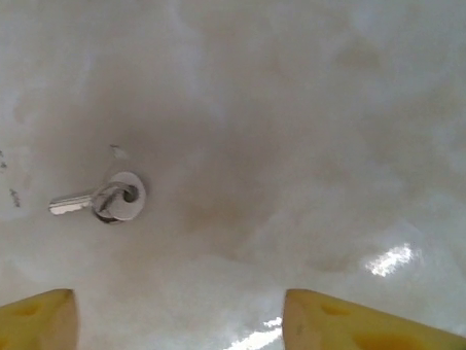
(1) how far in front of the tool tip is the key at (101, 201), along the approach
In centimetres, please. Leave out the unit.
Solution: 4.8
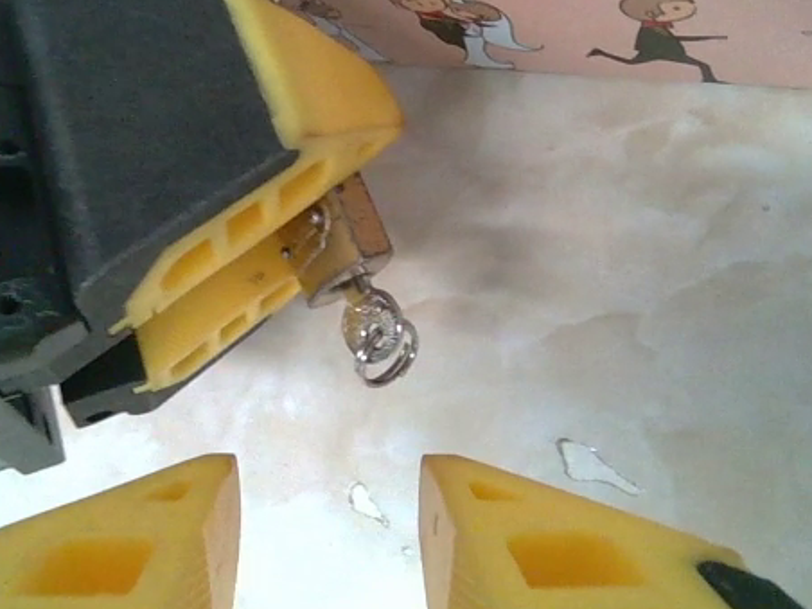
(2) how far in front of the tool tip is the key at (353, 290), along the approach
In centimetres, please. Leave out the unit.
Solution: 5.0
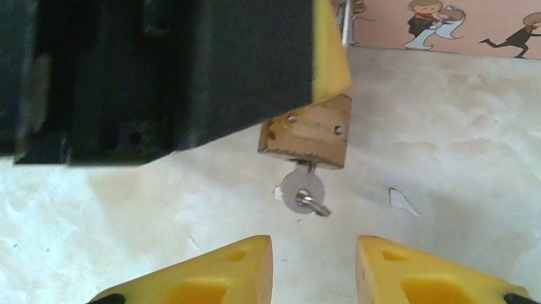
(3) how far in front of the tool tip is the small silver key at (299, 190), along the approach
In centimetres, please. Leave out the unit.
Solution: 3.3
